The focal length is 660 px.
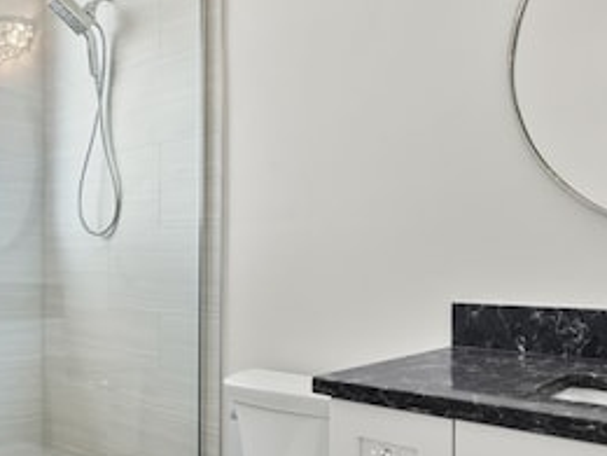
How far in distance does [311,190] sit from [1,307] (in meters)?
0.90

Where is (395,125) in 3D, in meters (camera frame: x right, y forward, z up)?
(0.23, 1.70, 0.26)

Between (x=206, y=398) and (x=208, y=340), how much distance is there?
0.19 meters

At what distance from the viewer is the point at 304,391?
1614mm

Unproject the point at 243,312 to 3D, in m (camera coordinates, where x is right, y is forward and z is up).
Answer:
(-0.19, 2.03, -0.26)

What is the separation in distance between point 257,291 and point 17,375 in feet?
2.37

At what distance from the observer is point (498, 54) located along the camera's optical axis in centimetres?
155

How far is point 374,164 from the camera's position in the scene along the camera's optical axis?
68.4 inches

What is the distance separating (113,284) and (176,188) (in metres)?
0.36

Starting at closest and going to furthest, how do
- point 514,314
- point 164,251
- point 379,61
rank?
point 514,314 < point 379,61 < point 164,251

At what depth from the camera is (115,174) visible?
1998mm

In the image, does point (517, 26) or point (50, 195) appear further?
point (50, 195)

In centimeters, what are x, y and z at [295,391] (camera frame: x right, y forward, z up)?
(-2, 161, -41)

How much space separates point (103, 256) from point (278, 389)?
0.72 metres

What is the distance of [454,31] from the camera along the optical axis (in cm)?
161

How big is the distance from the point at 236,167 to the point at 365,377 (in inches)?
42.4

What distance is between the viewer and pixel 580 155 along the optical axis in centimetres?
141

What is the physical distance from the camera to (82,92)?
76.5 inches

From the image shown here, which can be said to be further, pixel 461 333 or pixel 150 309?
pixel 150 309

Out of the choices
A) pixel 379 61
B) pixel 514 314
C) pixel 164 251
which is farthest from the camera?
pixel 164 251

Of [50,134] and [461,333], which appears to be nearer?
[461,333]

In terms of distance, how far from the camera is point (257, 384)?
5.57 feet

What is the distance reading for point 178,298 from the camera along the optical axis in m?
2.09
